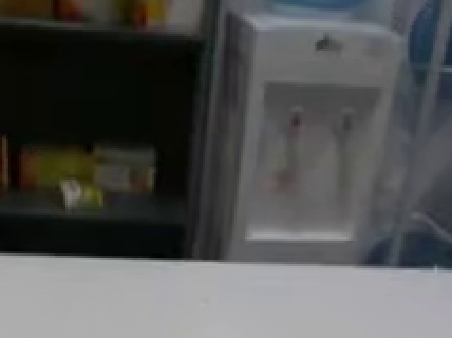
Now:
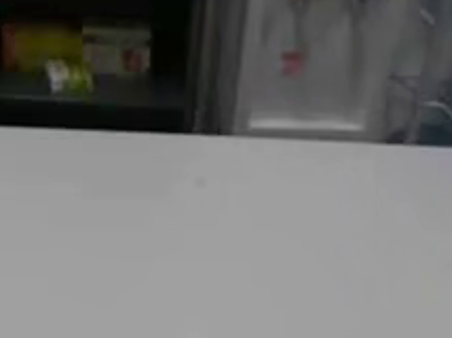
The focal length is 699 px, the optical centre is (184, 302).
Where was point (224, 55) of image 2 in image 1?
[223, 175]
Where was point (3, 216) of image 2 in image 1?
[54, 332]
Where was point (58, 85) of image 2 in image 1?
[71, 202]
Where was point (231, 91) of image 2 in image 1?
[229, 209]
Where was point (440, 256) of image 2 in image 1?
out of view
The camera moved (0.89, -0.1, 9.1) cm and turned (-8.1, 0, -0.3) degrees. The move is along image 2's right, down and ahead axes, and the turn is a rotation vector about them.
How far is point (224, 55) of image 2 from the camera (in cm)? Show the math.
Match in image 1: (223, 175)
Lens distortion: small
Corrected for the turn = (223, 175) rotated by (8.1, 0, 0.3) degrees = (225, 70)
Parallax in y = 70 - 55 = 15 px
Pixels from centre = 70 - 302 = -232 px
Depth = (focal length * move down - pixels from centre * move ahead) / parallax = (699 * (-0.1) - (-232) * 9.1) / 15 = (-69.9 - (-2111.2)) / 15 = 2041.3 / 15 = 136.1 cm
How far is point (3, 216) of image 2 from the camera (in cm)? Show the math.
Match in image 1: (54, 332)
Lens distortion: small
Corrected for the turn = (54, 332) rotated by (8.1, 0, 0.3) degrees = (54, 232)
Parallax in x = 54 - 3 = 51 px
Pixels from centre = 54 - 184 = -130 px
Depth = (focal length * move right - pixels from centre * move ahead) / parallax = (699 * 0.89 - (-130) * 9.1) / 51 = (622.11 - (-1183)) / 51 = 1805.11 / 51 = 35.4 cm
